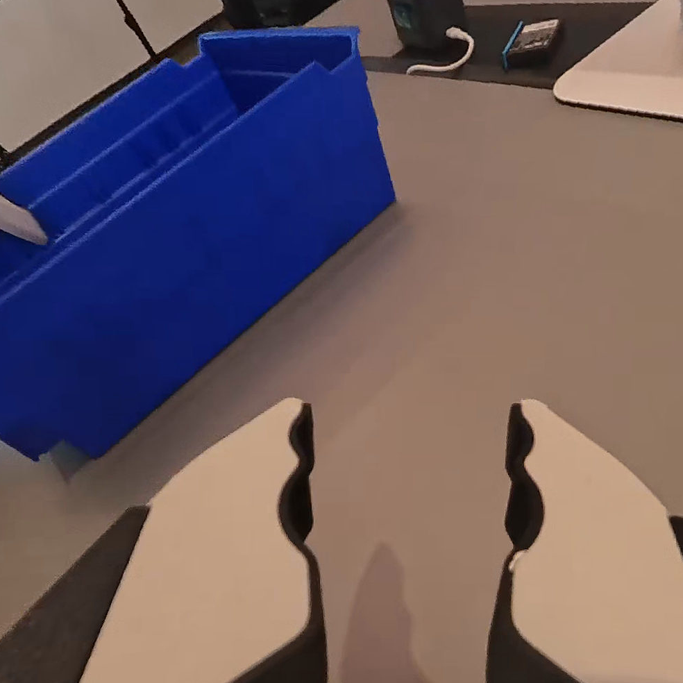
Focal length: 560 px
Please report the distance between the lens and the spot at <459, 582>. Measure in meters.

0.195

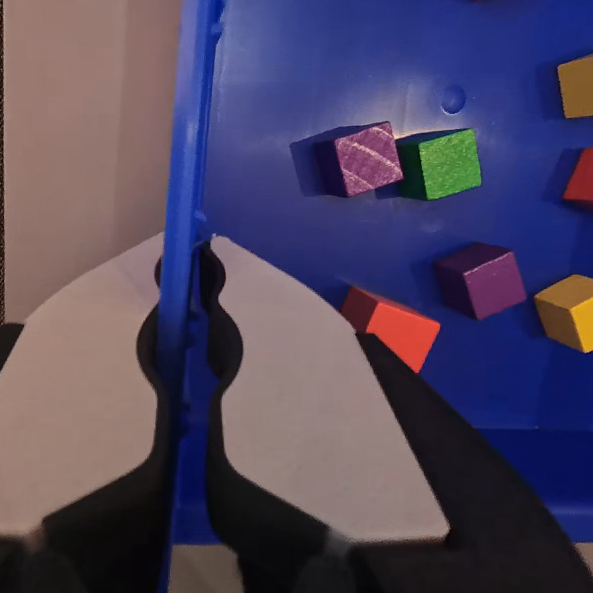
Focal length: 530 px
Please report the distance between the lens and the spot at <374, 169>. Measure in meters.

0.183

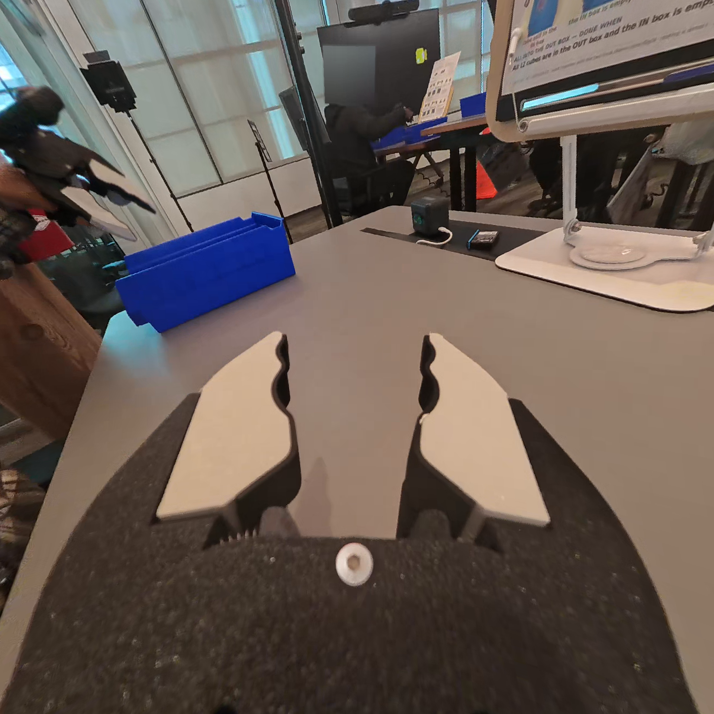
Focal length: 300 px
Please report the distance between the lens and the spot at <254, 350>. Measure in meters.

0.110

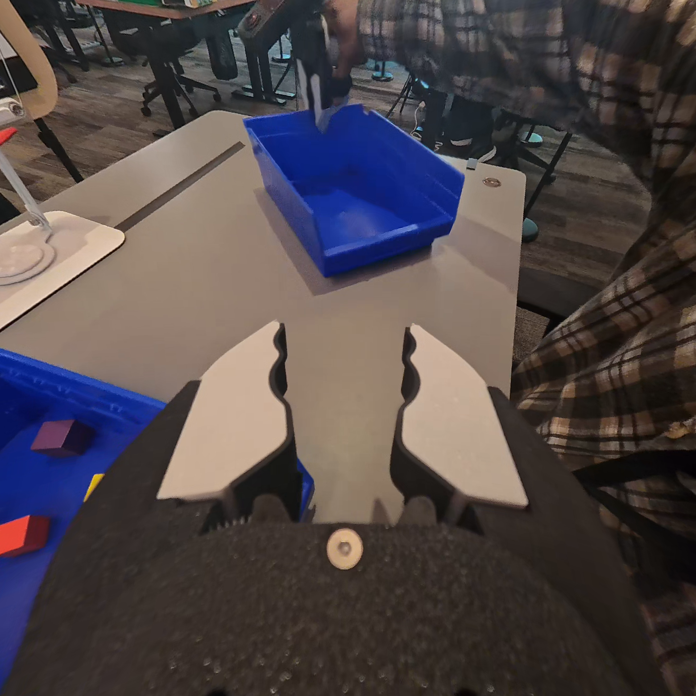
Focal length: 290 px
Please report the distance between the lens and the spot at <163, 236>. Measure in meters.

0.445

